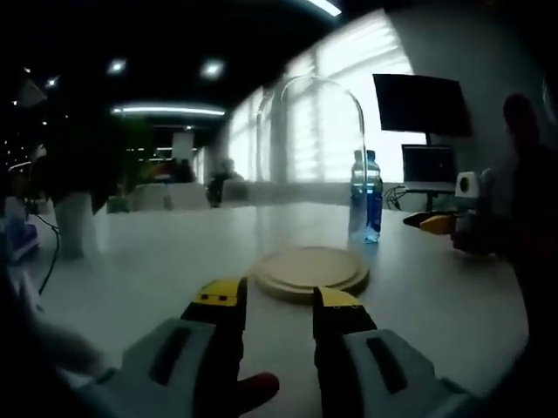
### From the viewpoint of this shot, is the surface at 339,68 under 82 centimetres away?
nope

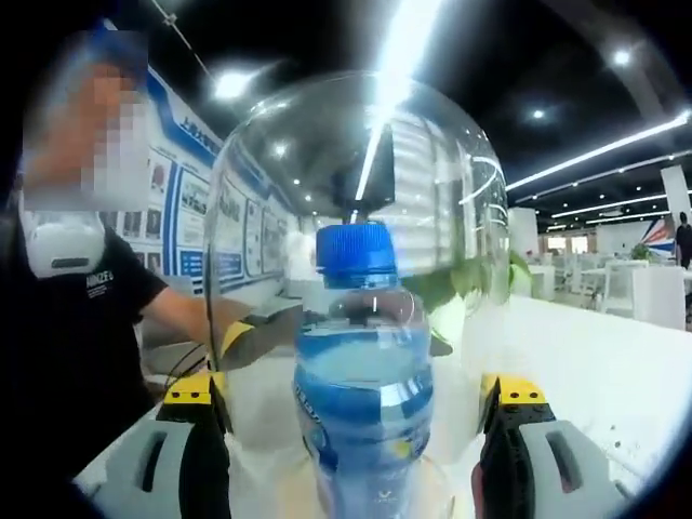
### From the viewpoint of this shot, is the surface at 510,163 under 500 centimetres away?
yep

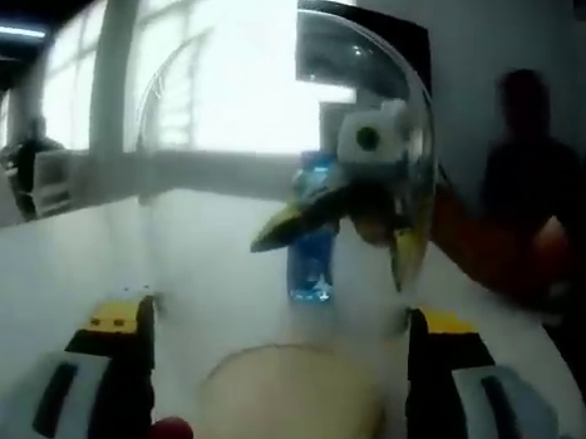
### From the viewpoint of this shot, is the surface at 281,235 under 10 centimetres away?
nope

